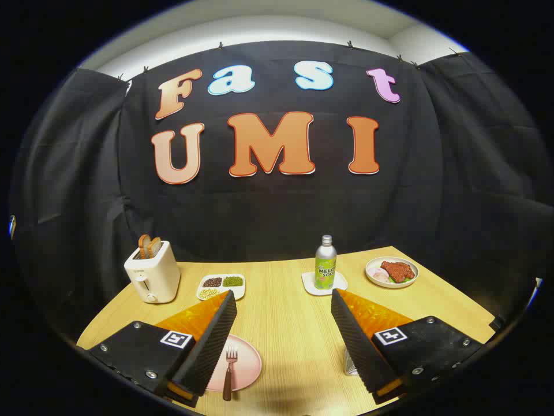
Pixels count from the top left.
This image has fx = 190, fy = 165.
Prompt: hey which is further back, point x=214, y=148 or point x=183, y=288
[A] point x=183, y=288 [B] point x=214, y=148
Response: B

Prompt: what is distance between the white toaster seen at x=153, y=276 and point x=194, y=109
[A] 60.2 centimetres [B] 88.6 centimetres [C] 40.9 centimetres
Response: B

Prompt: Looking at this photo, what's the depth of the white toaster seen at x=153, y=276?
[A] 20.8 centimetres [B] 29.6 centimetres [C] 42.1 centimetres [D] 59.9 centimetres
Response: C

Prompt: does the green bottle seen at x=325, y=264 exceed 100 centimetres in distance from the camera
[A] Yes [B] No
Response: B

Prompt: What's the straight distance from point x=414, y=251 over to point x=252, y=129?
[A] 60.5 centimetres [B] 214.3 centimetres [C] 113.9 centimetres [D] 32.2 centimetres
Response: C

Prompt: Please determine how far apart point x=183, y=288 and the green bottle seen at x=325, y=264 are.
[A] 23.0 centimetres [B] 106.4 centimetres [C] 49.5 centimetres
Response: C

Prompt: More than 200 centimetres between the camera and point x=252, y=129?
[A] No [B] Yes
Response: A

